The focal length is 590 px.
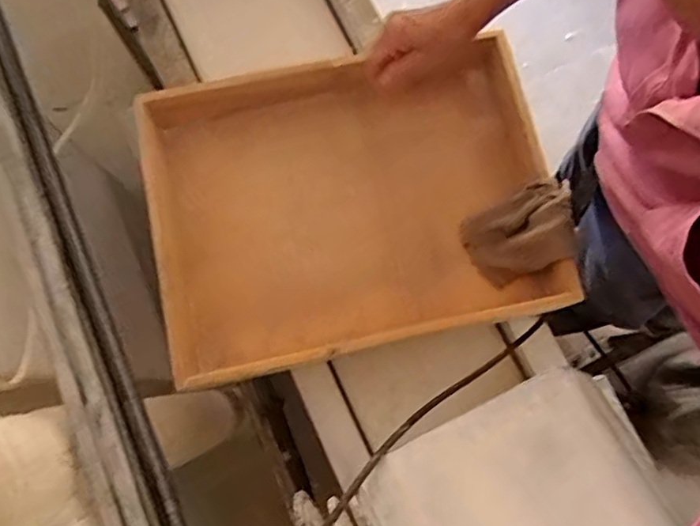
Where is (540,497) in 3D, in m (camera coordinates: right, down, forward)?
(0.190, 0.233, 0.588)

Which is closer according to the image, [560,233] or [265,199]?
[560,233]

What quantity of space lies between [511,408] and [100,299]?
473mm

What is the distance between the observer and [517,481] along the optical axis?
59.9cm

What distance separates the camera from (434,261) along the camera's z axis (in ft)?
2.828

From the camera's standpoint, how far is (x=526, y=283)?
82.4 centimetres

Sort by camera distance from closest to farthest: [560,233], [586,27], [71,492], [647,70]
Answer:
[647,70] → [71,492] → [560,233] → [586,27]

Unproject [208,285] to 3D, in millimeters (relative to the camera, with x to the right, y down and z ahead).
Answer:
(-194, 30, 815)

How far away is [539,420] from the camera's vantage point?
61.8 centimetres

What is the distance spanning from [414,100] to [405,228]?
0.628 ft

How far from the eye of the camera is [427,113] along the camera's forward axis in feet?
2.859

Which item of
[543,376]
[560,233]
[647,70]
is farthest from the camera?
[560,233]

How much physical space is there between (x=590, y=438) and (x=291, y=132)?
556mm

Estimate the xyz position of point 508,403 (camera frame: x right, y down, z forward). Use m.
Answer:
(0.169, 0.149, 0.631)

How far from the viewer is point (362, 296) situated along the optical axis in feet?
2.775

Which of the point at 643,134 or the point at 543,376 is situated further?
the point at 543,376

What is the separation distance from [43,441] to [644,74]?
0.526 meters

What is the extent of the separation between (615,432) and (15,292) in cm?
72.0

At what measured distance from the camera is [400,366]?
0.850 m

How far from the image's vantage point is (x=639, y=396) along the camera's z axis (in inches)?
39.22

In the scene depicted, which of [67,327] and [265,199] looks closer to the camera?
[67,327]

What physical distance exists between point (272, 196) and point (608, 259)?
1.520 ft

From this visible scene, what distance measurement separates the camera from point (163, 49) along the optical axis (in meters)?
0.924
